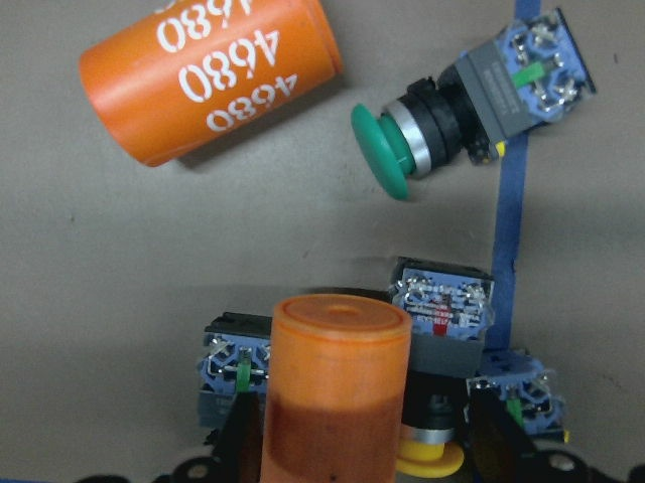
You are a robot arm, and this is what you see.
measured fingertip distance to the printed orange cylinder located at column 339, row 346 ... 4 cm
